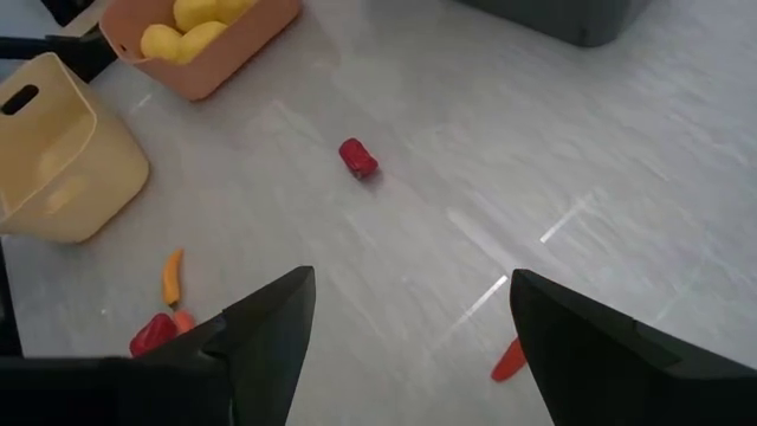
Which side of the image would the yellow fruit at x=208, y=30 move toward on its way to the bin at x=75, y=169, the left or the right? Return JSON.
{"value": "left"}

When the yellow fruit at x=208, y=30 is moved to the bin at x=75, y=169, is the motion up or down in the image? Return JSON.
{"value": "down"}

